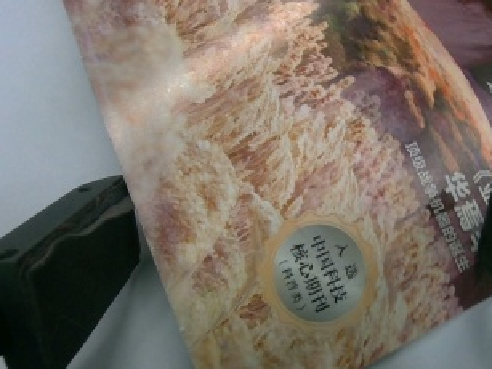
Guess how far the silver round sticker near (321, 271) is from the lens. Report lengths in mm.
85 mm

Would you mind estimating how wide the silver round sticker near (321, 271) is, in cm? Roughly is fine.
2 cm

